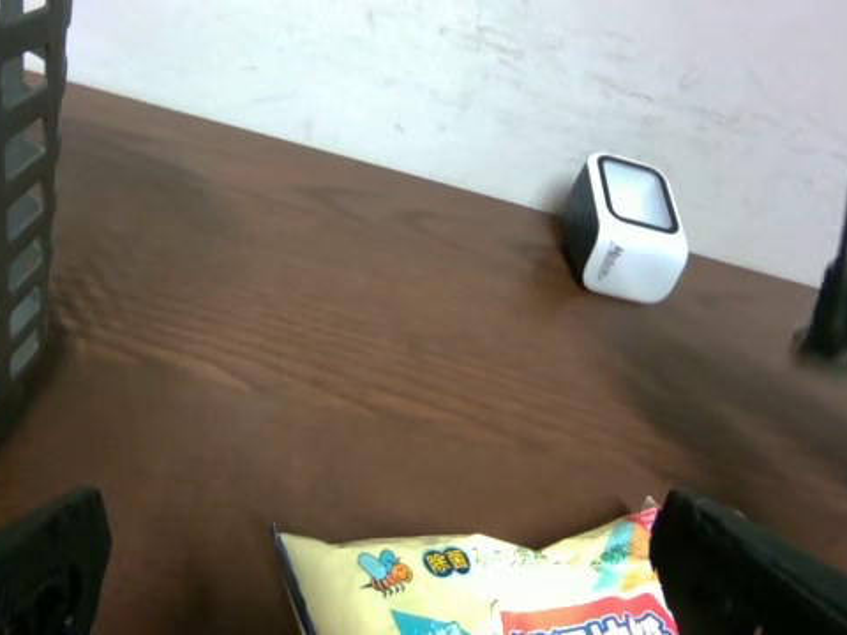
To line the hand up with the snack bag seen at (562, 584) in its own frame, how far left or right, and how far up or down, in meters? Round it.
right by 0.07 meters and down by 0.12 meters

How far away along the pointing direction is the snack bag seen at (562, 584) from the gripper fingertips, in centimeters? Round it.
8 centimeters

